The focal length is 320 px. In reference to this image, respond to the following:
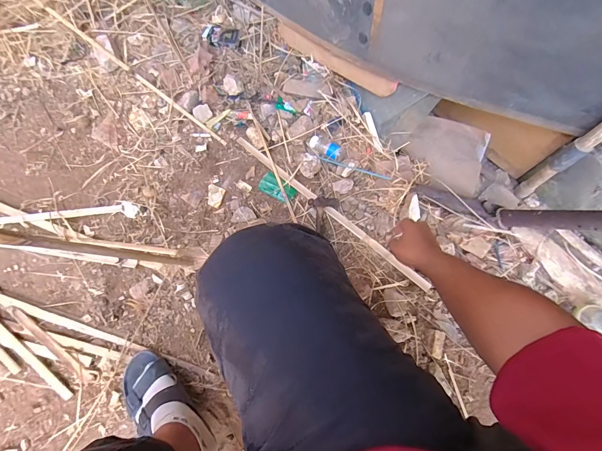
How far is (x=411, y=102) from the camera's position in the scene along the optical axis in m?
0.777

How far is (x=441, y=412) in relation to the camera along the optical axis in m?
0.379

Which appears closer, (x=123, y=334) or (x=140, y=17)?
(x=123, y=334)

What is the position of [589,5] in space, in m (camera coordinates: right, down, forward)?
(0.422, -0.322, 0.468)

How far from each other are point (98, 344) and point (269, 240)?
2.085 ft

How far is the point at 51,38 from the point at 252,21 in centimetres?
67.0

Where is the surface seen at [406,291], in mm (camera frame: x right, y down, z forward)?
(254, 161, 775)

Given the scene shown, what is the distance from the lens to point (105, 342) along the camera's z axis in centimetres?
74.1

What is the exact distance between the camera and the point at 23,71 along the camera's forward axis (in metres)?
1.030

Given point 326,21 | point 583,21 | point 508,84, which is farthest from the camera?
point 326,21

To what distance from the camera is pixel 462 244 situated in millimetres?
775

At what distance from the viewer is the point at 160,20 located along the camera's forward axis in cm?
103.4

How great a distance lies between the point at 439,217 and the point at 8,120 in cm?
130.2

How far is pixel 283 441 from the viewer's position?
1.022 ft

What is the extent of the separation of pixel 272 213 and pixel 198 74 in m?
0.500

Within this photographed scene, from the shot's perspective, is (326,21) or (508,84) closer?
(508,84)

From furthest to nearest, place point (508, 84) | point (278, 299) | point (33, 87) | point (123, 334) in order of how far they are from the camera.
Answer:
1. point (33, 87)
2. point (123, 334)
3. point (508, 84)
4. point (278, 299)

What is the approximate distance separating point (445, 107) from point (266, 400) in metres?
0.834

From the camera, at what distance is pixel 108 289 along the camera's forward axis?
31.26 inches

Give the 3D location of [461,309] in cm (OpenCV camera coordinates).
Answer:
(22.7, 11.8, 45.3)

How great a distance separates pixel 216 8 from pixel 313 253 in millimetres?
1033

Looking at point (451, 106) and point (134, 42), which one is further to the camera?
point (134, 42)

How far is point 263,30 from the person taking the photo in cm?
100.8
